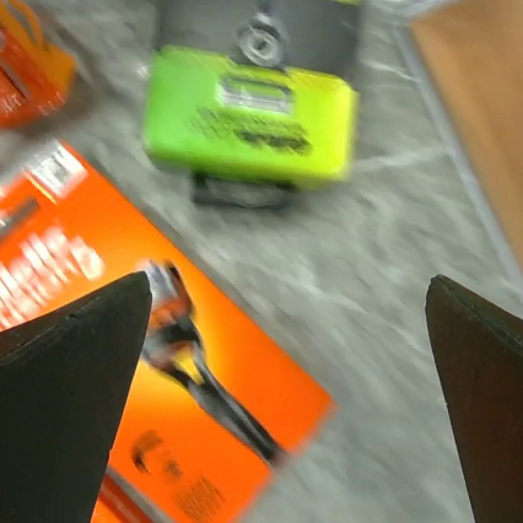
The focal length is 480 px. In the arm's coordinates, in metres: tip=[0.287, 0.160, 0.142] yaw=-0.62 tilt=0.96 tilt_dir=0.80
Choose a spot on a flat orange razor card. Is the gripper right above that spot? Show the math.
Flat orange razor card: at (172, 405)
Spot straight below the gripper: (246, 273)
Error right in the image: about -0.038 m
Error up in the image: about -0.067 m
Image right, in the arm's axes = (cos(yaw), sin(yaw)) = (cos(-0.62), sin(-0.62)) = (0.814, -0.581)
Image up, in the arm's axes = (-sin(yaw), cos(yaw)) = (0.581, 0.814)
Move = error right * image right + error up * image up = -0.038 * (0.814, -0.581) + (-0.067) * (0.581, 0.814) = (-0.070, -0.032) m
Goal = tip + move = (0.287, 0.160) + (-0.070, -0.032) = (0.217, 0.128) m
Length of the move = sqrt((-0.070)^2 + (-0.032)^2) = 0.077 m
Lined up (within 0.02 m)? 0.077 >= 0.02, so no
